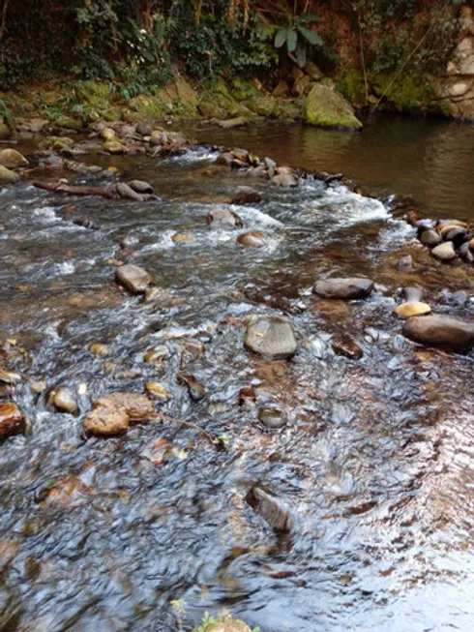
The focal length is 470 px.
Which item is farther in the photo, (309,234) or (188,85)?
(188,85)

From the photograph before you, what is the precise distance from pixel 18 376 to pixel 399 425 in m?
2.22

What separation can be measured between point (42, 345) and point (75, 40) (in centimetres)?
1025

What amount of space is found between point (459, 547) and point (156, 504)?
1303 mm

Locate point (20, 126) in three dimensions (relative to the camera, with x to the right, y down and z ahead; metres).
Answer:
(-4.31, -3.78, 9.38)

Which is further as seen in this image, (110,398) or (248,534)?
(110,398)

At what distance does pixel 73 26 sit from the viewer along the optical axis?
1055 cm

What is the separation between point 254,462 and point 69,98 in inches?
413

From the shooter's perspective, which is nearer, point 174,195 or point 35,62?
point 174,195

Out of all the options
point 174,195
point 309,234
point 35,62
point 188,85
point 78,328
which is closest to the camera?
point 78,328

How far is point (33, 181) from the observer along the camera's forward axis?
6586mm

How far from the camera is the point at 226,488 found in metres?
2.21

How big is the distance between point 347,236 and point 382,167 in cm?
362

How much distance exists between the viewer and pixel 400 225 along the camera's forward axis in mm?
5707

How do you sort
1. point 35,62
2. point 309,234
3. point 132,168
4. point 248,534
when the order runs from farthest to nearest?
1. point 35,62
2. point 132,168
3. point 309,234
4. point 248,534

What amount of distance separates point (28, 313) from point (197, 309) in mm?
1237

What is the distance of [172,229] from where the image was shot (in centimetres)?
516

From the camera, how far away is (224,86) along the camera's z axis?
13812mm

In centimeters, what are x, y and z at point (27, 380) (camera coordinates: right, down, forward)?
(-123, 38, 277)

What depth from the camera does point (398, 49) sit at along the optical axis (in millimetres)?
14602

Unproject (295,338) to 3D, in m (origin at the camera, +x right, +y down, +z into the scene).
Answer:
(0.41, 0.16, 3.30)

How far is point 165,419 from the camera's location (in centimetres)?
259

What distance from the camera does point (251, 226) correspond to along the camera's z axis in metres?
5.46
